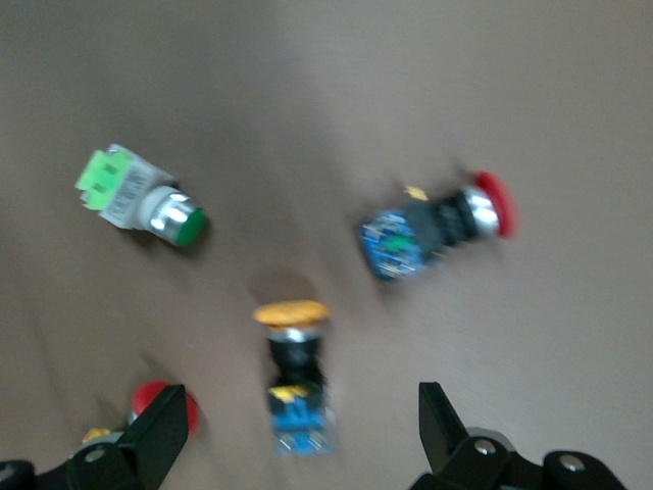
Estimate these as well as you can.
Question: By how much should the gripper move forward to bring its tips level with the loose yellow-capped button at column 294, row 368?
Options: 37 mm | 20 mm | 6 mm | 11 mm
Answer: 37 mm

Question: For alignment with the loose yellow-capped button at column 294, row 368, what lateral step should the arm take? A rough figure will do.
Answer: 6 mm left.

